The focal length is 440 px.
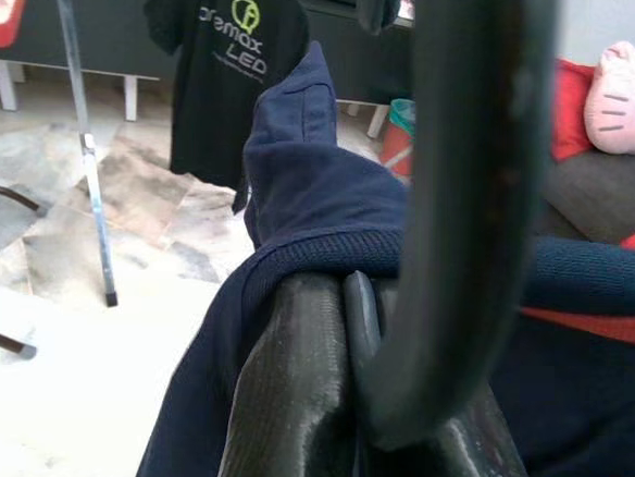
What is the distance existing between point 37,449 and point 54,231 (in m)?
0.543

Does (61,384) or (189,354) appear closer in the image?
(189,354)

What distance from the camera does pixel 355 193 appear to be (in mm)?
130

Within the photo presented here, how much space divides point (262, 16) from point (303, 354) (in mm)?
959

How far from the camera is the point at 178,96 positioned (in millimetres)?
1057

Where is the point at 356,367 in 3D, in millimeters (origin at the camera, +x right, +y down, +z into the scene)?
(6, 19, 64)

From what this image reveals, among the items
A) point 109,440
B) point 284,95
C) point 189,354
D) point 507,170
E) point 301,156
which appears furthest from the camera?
point 109,440

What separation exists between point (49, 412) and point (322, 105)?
0.850 metres

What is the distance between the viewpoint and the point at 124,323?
0.946 m

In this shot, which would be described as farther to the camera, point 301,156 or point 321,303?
point 301,156

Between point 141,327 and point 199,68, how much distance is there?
0.589m

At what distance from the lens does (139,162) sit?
1.388 m

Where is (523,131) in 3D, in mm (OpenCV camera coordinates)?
(21, -11, 45)

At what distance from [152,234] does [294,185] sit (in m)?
1.110

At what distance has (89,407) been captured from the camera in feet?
2.634

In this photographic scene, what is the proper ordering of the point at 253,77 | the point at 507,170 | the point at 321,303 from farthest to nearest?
the point at 253,77, the point at 321,303, the point at 507,170

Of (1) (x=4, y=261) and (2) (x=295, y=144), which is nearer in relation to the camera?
(2) (x=295, y=144)

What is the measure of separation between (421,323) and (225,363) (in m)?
0.053

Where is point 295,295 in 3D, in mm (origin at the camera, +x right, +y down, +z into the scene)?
(-4, 9, 72)

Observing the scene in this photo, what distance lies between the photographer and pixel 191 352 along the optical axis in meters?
0.105

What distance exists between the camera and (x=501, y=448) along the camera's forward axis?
0.202 ft

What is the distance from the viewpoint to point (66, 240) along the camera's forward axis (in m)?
1.074

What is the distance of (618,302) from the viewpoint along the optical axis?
87 millimetres
